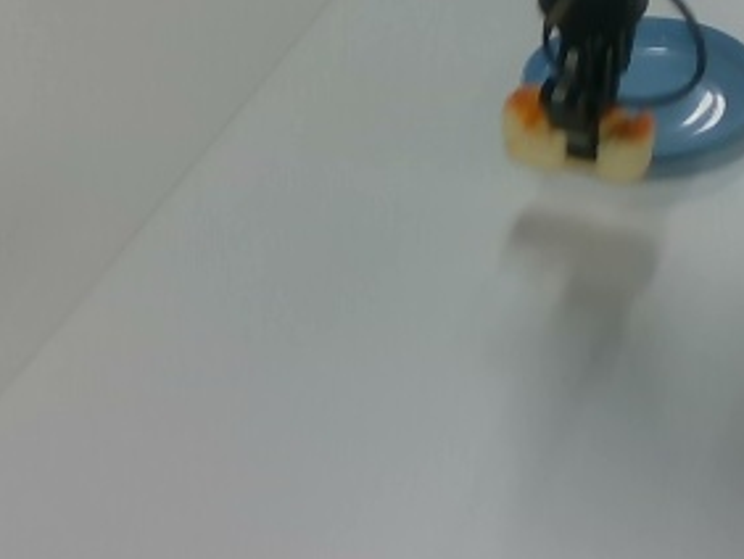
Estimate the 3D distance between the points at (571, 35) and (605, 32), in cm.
2.2
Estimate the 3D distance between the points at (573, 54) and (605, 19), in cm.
3.4
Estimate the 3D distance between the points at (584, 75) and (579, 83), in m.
0.009
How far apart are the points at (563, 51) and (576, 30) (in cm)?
2.1
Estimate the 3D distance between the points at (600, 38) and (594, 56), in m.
0.031
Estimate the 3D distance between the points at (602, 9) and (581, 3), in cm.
1.4
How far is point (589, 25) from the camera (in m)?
1.027
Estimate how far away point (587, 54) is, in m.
1.047
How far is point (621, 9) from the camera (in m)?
1.023
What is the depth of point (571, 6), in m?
1.021
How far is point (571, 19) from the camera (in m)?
1.028
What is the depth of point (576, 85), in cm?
107.4
